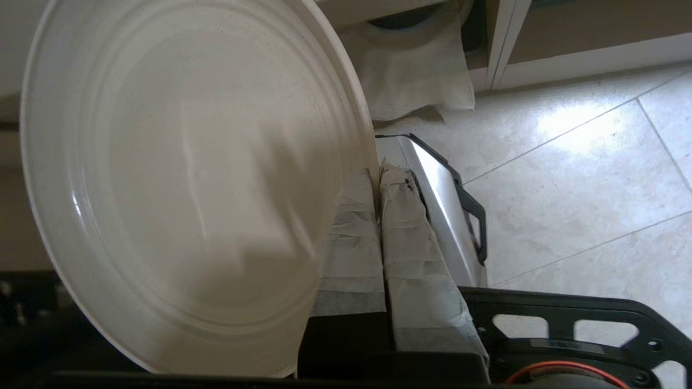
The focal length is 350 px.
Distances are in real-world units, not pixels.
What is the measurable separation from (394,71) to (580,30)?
31.8 centimetres

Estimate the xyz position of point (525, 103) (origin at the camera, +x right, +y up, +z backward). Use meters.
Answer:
(0.507, 0.269, -0.991)

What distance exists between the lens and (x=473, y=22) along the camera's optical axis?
0.590 metres

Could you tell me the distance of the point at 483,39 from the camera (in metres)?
0.606

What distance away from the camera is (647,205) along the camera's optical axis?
3.049ft

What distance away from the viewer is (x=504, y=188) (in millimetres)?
1051

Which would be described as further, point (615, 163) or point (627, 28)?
point (615, 163)

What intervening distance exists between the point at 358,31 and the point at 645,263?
39.22 inches

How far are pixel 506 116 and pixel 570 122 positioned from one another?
0.165 meters

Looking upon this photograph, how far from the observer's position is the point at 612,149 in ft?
3.068

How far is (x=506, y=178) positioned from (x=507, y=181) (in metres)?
0.010

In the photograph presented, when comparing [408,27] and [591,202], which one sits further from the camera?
[591,202]

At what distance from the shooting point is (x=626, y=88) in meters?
0.903

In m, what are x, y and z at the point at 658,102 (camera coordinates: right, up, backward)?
(0.797, 0.243, -0.885)

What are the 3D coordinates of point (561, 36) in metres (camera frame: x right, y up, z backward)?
(0.365, 0.276, -0.589)

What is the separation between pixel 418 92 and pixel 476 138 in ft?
1.287

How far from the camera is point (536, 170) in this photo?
1.011 meters

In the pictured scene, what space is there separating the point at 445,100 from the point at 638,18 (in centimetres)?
33.3

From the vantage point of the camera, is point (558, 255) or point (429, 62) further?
point (558, 255)

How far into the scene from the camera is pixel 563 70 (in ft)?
2.522

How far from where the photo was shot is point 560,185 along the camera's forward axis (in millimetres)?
994
